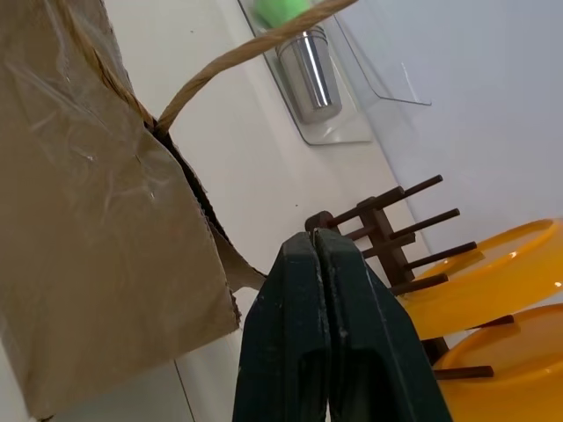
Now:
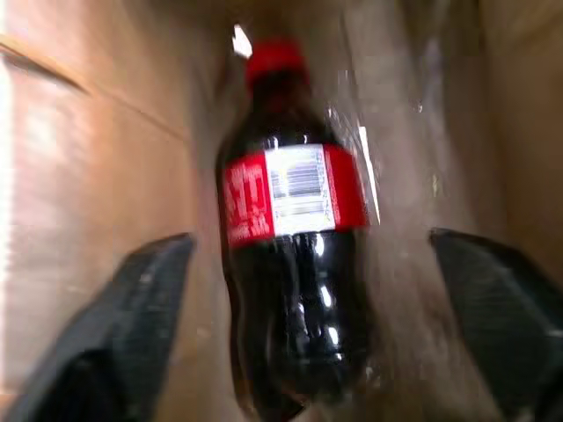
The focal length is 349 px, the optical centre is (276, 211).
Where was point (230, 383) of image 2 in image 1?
out of view
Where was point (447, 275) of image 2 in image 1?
on the gripper
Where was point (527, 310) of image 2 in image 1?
on the gripper
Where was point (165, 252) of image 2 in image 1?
on the gripper
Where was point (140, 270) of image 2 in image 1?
on the gripper
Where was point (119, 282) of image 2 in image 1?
on the gripper
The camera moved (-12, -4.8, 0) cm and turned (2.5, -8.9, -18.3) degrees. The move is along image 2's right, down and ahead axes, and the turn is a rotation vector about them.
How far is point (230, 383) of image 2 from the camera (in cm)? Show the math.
Match in image 1: out of view, so can't triangulate
Estimated depth ~ 13.3 cm
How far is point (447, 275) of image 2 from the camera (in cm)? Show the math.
Match in image 1: it moves with the camera, so can't triangulate
Estimated depth ~ 9.4 cm
